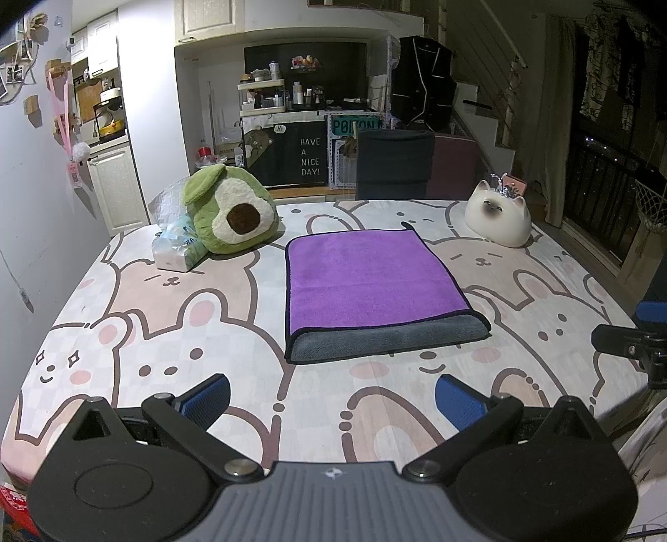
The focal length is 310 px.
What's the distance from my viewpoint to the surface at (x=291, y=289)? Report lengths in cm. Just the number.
50.4
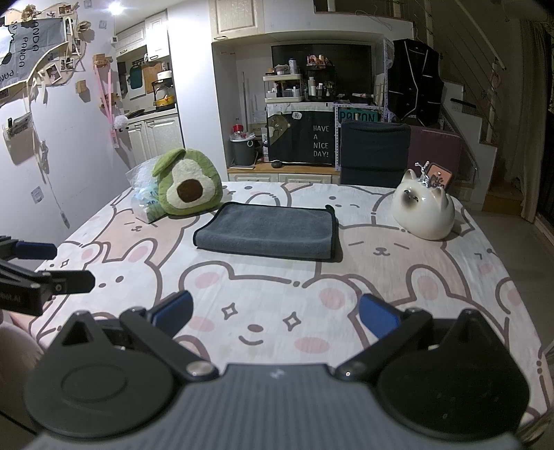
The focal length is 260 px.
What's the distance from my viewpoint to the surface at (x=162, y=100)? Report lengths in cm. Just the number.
213.1
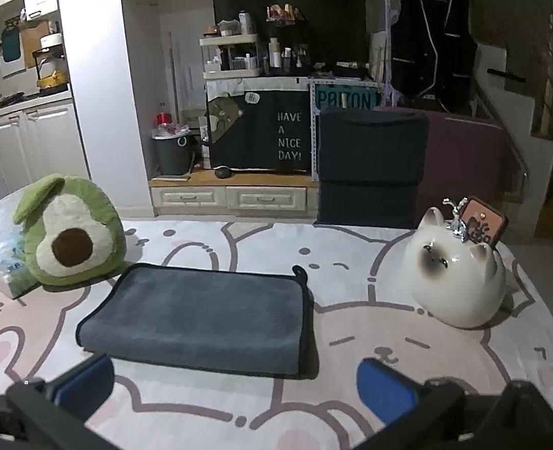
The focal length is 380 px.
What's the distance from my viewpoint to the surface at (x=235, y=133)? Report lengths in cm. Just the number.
221.6
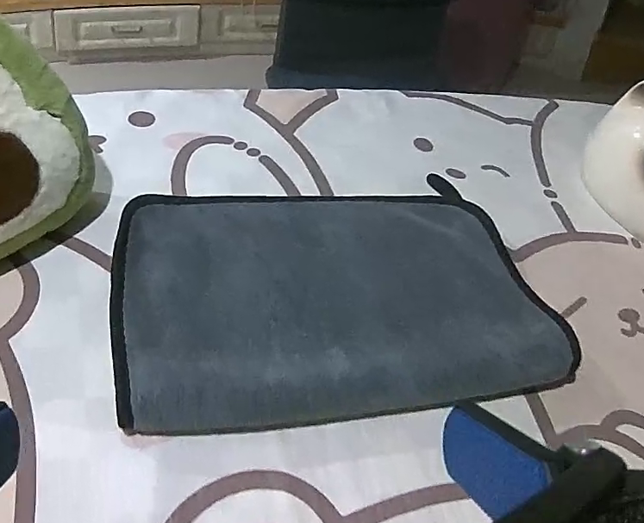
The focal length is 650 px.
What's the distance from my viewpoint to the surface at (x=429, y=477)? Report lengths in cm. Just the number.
35.8
